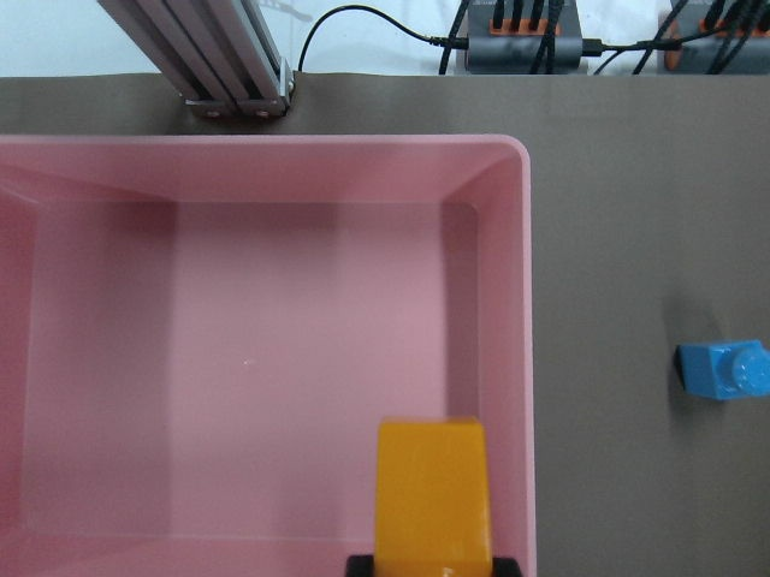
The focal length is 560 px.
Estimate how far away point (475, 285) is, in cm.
33.1
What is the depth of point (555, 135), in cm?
34.1
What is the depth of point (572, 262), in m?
0.33
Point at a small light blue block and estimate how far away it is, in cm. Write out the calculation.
Position in the image: (730, 369)
Edges: (723, 341), (726, 399)
Size in pixels = sqrt((726 - 723)^2 + (399 - 341)^2) = 58 px
Physical size: about 3.2 cm
Distance = focal length * physical size / size in pixels = 560 * 3.2 / 58 = 30.9 cm
